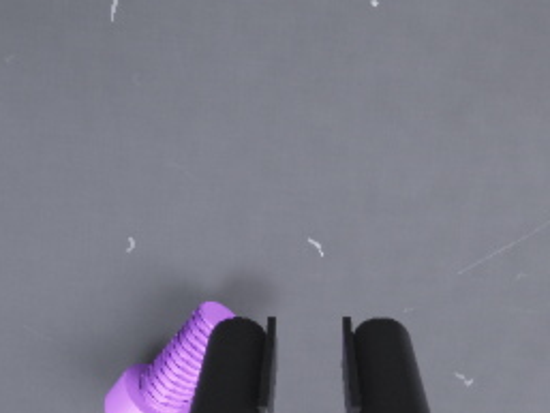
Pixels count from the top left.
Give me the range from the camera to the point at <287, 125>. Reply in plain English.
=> The camera sees the point at <287, 125> at a depth of 26.2 cm.
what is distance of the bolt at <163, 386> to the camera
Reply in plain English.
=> The bolt at <163, 386> lies at roughly 27.0 cm from the camera.
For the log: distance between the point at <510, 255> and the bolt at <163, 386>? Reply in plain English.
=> A string stretched from the point at <510, 255> to the bolt at <163, 386> would measure 13.5 cm.
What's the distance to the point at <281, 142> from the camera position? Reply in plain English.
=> The z-distance from the camera to the point at <281, 142> is 26.4 cm.
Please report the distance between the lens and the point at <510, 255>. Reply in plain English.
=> The point at <510, 255> is at a depth of 27.3 cm.
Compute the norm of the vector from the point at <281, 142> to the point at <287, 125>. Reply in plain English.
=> Measured in 3D, the distance from the point at <281, 142> to the point at <287, 125> is 0.7 cm.
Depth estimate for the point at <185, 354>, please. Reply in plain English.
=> Relative to the camera, the point at <185, 354> sits at a depth of 26.8 cm.
